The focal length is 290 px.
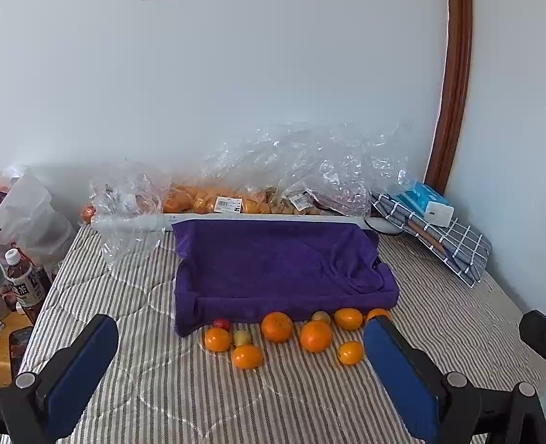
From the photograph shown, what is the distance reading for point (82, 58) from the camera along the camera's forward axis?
1.540 feet

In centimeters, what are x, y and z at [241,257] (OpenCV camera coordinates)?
(-5.4, 6.2, 50.3)

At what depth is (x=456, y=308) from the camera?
451 millimetres

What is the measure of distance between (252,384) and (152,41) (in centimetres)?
65.0

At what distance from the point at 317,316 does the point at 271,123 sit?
17.72 inches

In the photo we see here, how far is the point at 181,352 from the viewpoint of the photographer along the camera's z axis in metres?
0.33

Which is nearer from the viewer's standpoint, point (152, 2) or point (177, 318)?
point (177, 318)

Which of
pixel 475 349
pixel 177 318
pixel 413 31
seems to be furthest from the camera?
pixel 413 31

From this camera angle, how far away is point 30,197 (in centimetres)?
45.6

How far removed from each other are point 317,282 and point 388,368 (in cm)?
38.2

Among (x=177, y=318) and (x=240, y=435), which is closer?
(x=240, y=435)

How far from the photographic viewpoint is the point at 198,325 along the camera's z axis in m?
0.37

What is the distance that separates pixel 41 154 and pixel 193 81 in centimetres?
41.6

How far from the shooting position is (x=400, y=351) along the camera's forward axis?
8.5 cm

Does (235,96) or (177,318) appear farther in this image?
(235,96)

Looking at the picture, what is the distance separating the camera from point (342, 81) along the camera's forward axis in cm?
64.2

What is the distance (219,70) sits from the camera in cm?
57.0

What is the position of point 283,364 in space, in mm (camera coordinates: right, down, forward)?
(17, 178, 336)

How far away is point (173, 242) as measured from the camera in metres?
0.53

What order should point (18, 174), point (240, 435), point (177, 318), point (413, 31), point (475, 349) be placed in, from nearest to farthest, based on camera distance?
point (240, 435)
point (177, 318)
point (475, 349)
point (18, 174)
point (413, 31)

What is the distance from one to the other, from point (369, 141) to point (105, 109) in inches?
22.85

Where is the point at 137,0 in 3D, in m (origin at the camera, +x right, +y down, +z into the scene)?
(-0.269, -0.479, 0.443)

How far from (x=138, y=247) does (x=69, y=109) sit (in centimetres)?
37.7
